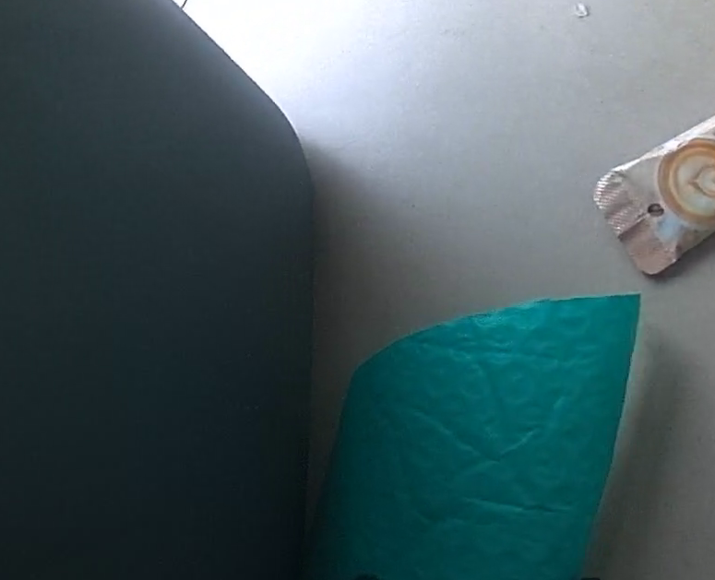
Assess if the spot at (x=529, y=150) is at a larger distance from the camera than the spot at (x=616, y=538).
Yes
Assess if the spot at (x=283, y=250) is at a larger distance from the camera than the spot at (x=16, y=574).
Yes
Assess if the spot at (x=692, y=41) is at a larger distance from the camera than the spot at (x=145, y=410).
Yes
